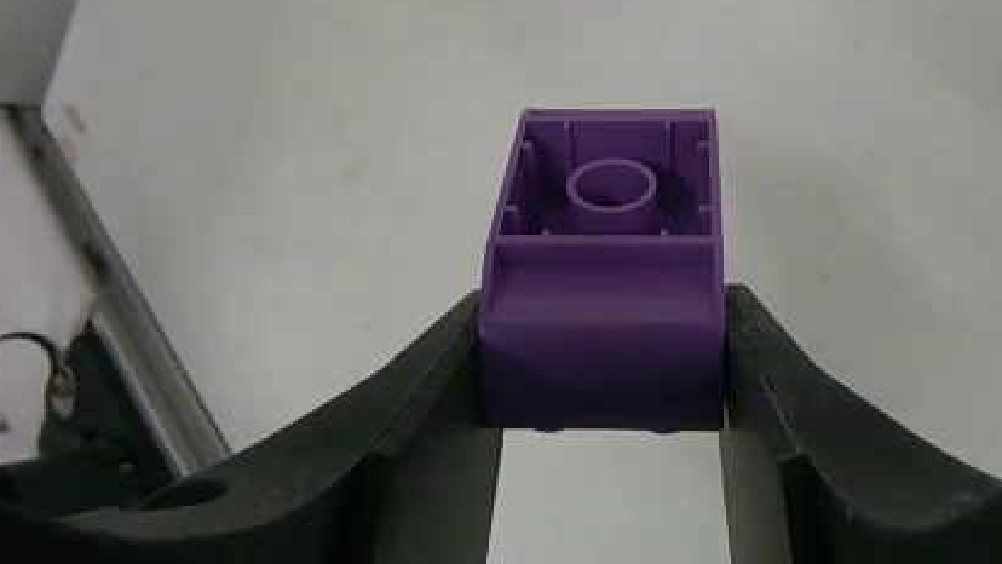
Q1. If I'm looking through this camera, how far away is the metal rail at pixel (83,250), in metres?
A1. 0.538 metres.

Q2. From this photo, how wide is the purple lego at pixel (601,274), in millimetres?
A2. Around 33 millimetres across.

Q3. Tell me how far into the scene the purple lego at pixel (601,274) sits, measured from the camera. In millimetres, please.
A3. 132 millimetres or so.

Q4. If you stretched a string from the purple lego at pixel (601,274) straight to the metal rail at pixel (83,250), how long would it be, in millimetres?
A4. Best guess: 513 millimetres.

